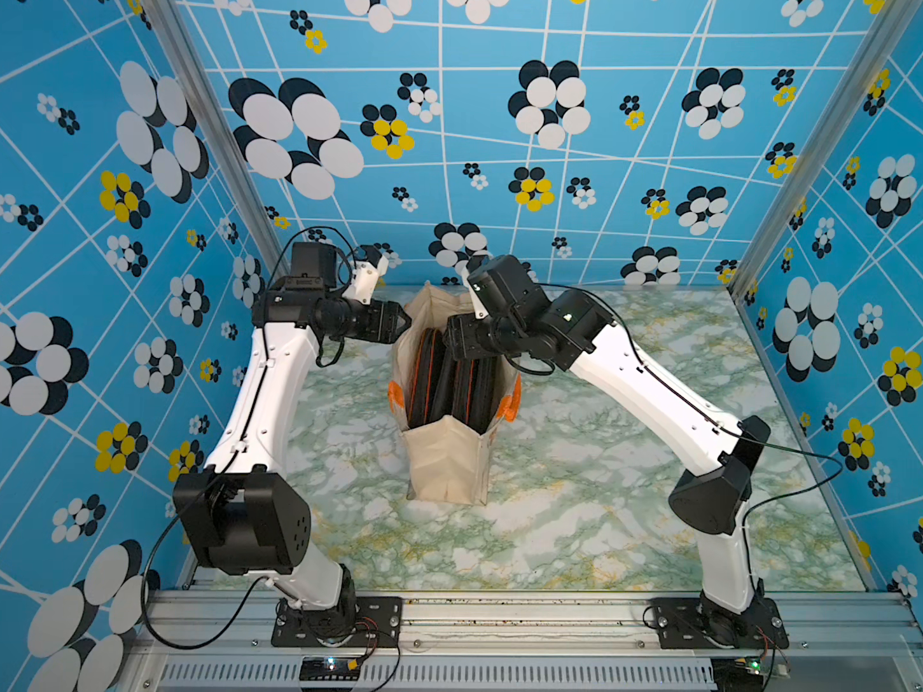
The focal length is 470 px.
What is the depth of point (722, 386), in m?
1.035
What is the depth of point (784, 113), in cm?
91.2
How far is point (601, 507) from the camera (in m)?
0.875
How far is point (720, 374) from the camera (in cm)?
105.6
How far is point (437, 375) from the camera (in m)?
0.859
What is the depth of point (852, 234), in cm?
88.4
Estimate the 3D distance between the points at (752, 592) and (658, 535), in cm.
21.1
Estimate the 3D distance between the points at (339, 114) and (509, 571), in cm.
90.8
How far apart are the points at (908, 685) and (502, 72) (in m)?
1.187
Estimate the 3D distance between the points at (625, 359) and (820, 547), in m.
0.648
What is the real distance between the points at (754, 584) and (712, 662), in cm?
18.8
